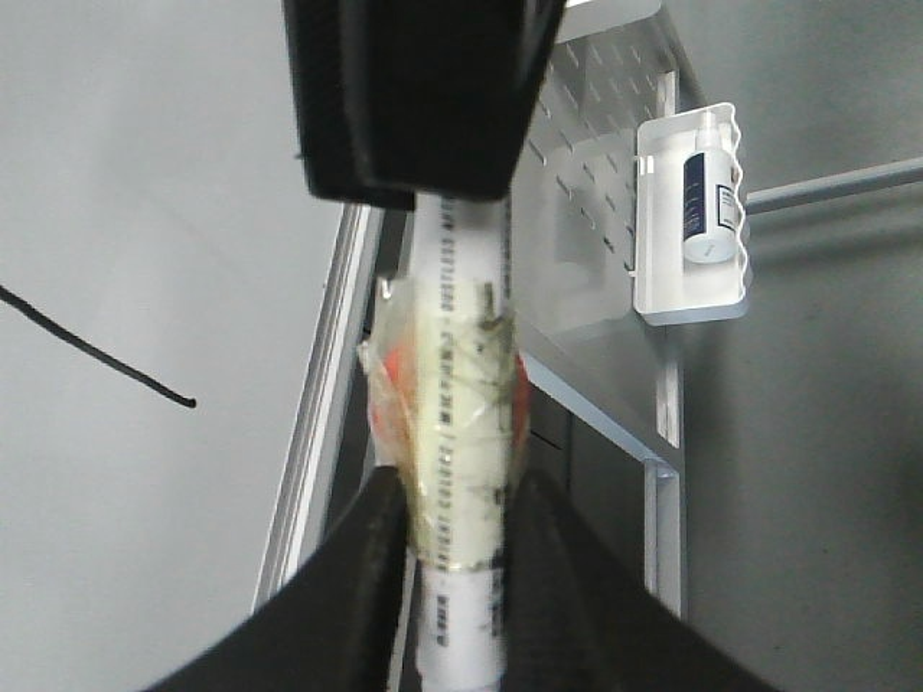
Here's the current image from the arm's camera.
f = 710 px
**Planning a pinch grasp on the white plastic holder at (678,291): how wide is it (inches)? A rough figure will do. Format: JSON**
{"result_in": 3}

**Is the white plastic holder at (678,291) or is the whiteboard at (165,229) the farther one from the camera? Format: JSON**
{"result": "white plastic holder"}

